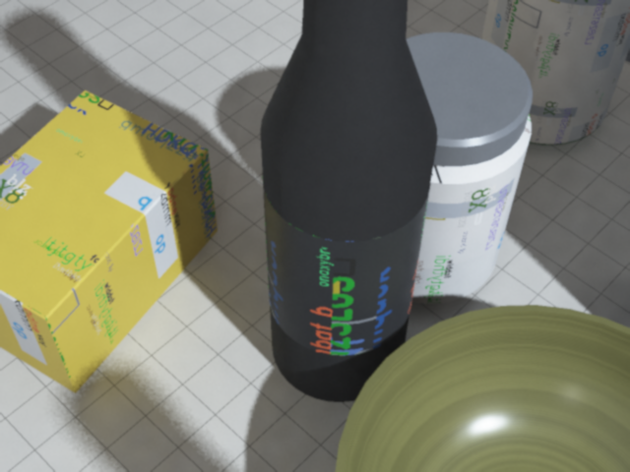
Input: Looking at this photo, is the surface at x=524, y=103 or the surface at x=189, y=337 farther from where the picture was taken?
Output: The surface at x=189, y=337 is more distant.
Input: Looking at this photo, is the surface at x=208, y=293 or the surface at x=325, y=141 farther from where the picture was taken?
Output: The surface at x=208, y=293 is more distant.
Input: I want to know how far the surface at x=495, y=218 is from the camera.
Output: The camera is 399 millimeters from the surface at x=495, y=218.
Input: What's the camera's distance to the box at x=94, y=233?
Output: It's about 389 millimeters away.
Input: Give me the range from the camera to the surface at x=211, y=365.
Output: The depth is 420 millimeters.
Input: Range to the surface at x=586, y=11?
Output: That's 429 millimeters.
